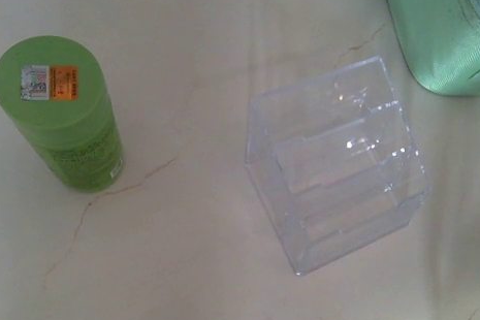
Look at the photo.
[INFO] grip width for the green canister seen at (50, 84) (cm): 4.8
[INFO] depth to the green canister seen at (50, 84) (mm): 190
